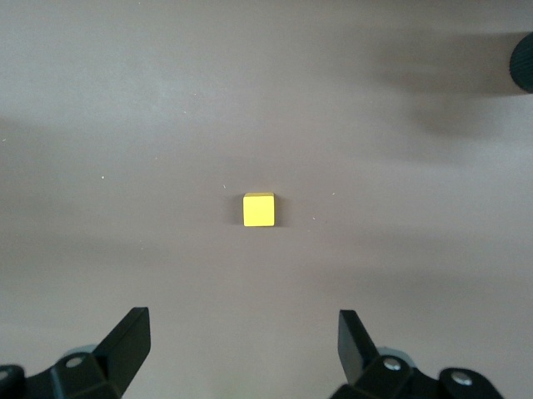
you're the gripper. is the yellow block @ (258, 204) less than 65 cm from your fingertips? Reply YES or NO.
YES
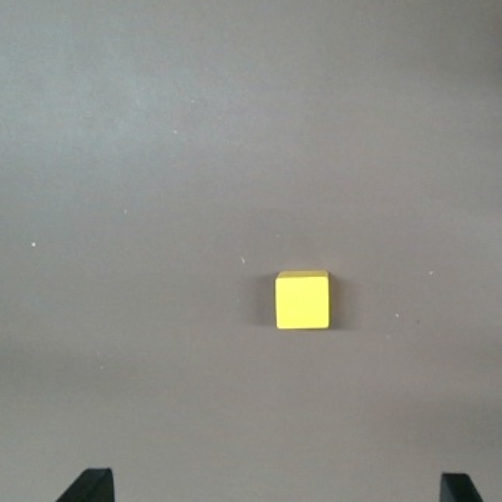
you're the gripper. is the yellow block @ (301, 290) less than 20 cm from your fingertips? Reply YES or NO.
NO
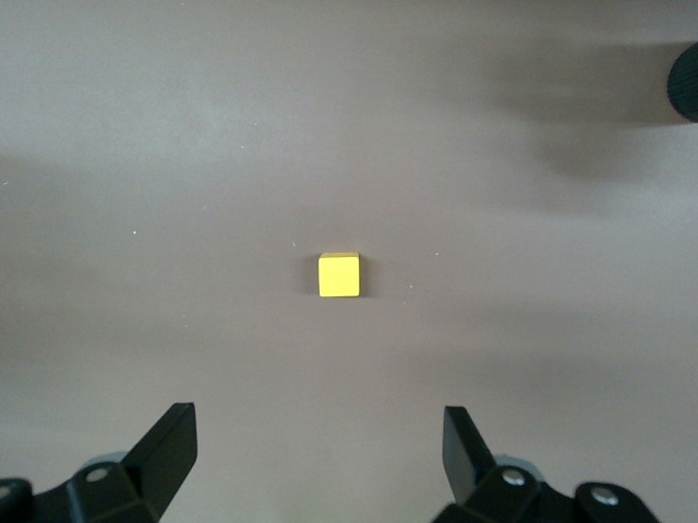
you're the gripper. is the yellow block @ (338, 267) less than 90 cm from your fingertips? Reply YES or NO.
YES
